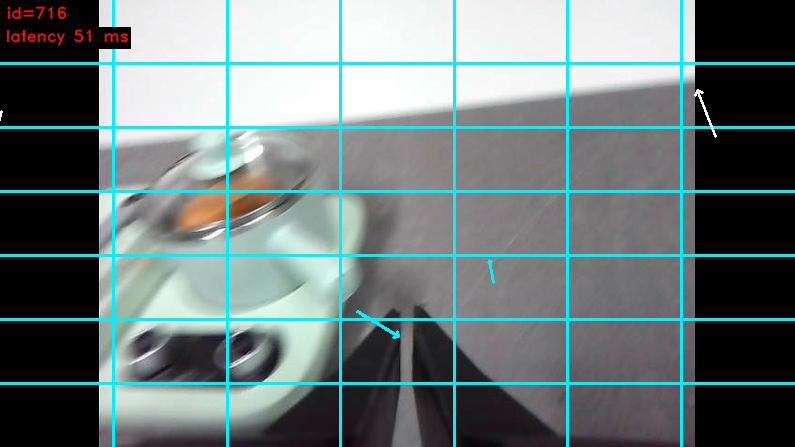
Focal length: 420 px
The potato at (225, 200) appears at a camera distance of 37.2 cm.
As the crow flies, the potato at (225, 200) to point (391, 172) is 28.6 cm.
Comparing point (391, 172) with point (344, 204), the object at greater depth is point (391, 172).
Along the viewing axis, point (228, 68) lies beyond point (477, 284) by 32.1 cm.
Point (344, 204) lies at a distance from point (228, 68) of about 44.3 cm.
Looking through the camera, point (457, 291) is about 42.1 cm away.
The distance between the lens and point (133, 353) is 33.1 cm.
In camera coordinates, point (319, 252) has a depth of 31.4 cm.
